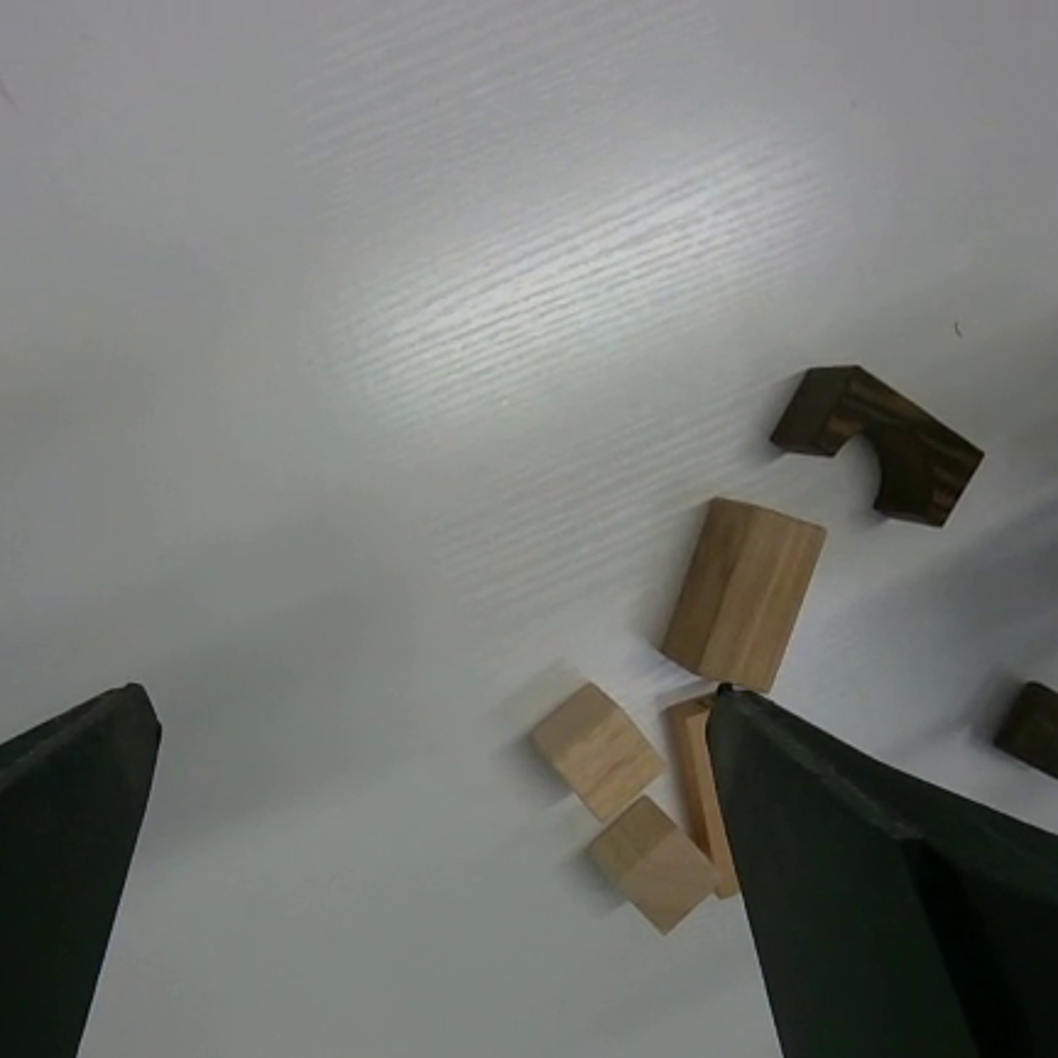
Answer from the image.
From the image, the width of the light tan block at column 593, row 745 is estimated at 4 centimeters.
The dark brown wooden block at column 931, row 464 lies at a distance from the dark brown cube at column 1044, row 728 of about 12 centimeters.
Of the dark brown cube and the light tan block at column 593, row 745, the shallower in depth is the light tan block.
